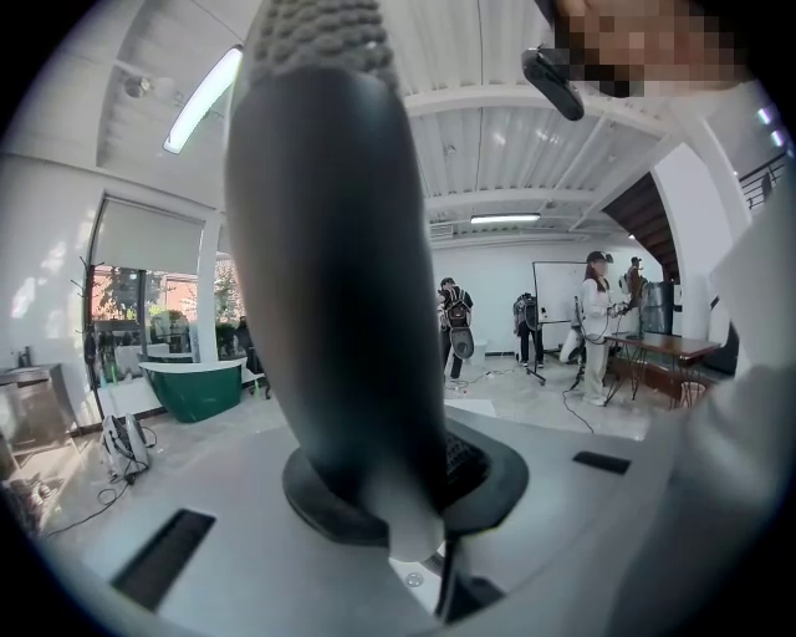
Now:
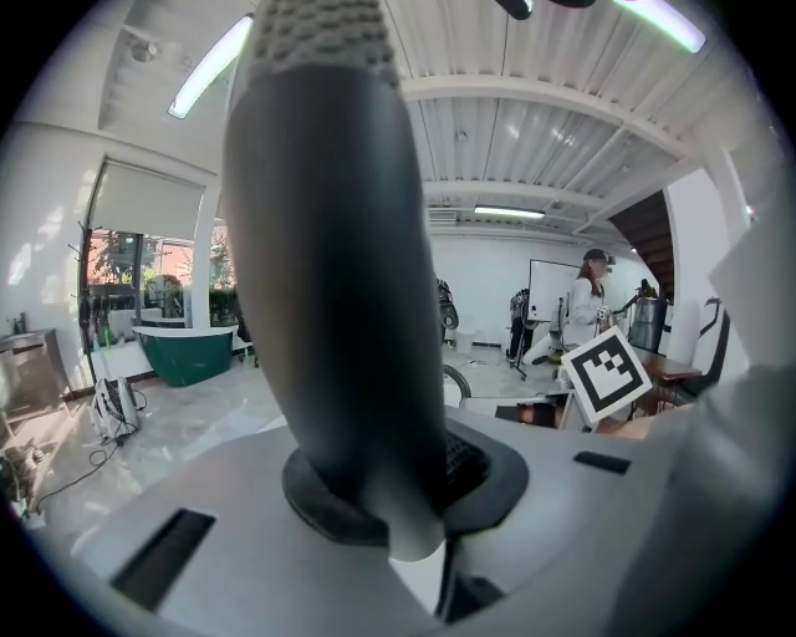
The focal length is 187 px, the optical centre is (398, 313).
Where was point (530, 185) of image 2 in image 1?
[522, 189]
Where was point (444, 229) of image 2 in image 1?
[442, 244]
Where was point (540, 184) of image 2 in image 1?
[531, 187]
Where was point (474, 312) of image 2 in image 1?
[484, 324]
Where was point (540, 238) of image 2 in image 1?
[537, 240]
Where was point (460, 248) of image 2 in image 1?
[460, 260]
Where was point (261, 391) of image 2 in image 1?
[274, 423]
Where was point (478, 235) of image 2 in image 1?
[476, 245]
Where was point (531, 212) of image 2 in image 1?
[526, 215]
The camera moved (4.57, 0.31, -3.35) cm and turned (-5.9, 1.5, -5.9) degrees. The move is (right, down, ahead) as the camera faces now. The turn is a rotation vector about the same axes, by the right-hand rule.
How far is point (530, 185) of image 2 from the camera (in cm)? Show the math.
In image 1: (522, 189)
Lens distortion: too large to triangulate
Estimated depth ≈ 211.6 cm
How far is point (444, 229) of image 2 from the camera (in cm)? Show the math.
In image 1: (442, 244)
Lens distortion: small
Without the rotation = (442, 244) rotated by (5.9, -1.5, 5.9) degrees = (447, 227)
Disparity in x = 447 - 444 = 3 px, too small to triangulate
Estimated depth ≈ 364.5 cm
